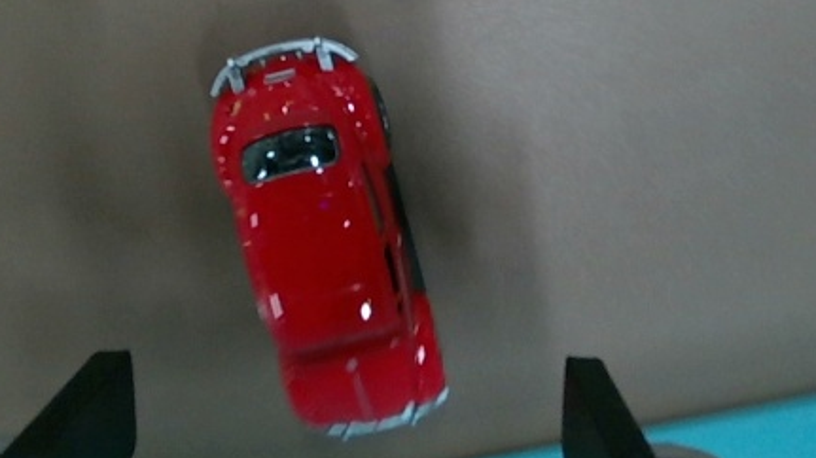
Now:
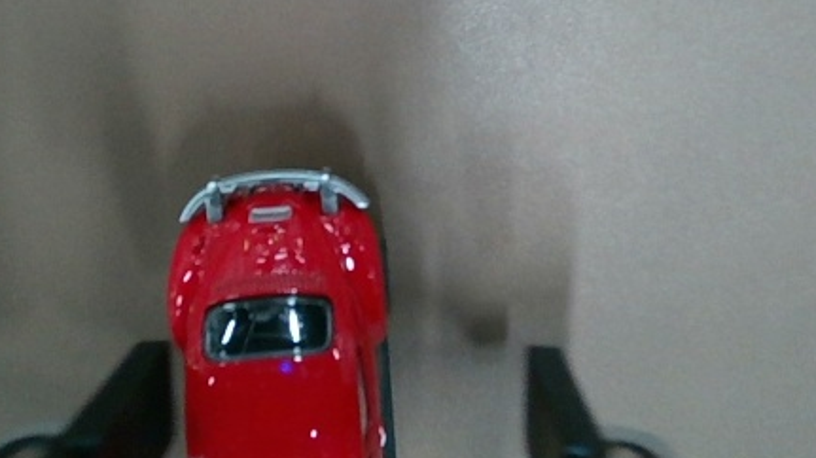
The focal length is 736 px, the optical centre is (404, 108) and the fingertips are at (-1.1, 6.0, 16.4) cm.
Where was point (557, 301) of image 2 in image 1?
[545, 125]
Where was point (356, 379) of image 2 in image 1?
[371, 185]
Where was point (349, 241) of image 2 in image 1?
[345, 86]
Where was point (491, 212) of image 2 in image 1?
[475, 58]
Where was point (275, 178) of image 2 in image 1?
[278, 48]
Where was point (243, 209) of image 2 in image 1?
[259, 78]
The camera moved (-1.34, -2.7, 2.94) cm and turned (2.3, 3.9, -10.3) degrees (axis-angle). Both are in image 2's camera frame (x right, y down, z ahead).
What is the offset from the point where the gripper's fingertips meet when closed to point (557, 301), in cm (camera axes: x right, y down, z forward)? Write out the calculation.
In image 1: (545, 125)
Lens distortion: small
Corrected for the turn = (545, 125) rotated by (-2.3, -3.9, 10.3) degrees = (486, 174)
Shift in y = 174 − 301 = -127 px
Pixels from centre = 174 − 108 = 66 px
Depth = (focal length × move down − pixels from centre × move ahead) ÷ shift = (736 × (-2.7) − 66 × 2.94) ÷ (-127) = (-1987.2 − 194.04) ÷ (-127) = -2181.24 ÷ (-127) = 17.2 cm
Right of the camera = (x − centre x) × depth ÷ focal length = (557 − 404) × 17.2 ÷ 736 = 3.6 cm
Down from the camera = (y − centre y) × depth ÷ focal length = (301 − 108) × 17.2 ÷ 736 = 4.5 cm
Offset = (right, down, depth) − fingertips = (3.6, 4.5, 17.2) − (-1.1, 6.0, 16.4) = (4.7, -1.5, 0.8) cm
Is that point where the fingertips would close? maybe
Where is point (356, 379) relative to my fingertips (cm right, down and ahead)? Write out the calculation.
In image 1: (371, 185)
Lens distortion: small
Corrected for the turn = (371, 185) rotated by (-2.3, -3.9, 10.3) degrees = (304, 204)
Shift in y = 204 − 379 = -175 px
Pixels from centre = 204 − 108 = 96 px
Depth = (focal length × move down − pixels from centre × move ahead) ÷ shift = (736 × (-2.7) − 96 × 2.94) ÷ (-175) = (-1987.2 − 282.24) ÷ (-175) = -2269.44 ÷ (-175) = 13.0 cm
Right of the camera = (x − centre x) × depth ÷ focal length = (356 − 404) × 13.0 ÷ 736 = -0.8 cm
Down from the camera = (y − centre y) × depth ÷ focal length = (379 − 108) × 13.0 ÷ 736 = 4.8 cm
Offset = (right, down, depth) − fingertips = (-0.8, 4.8, 13.0) − (-1.1, 6.0, 16.4) = (0.3, -1.2, -3.4) cm
Is that point where the fingertips would close? maybe
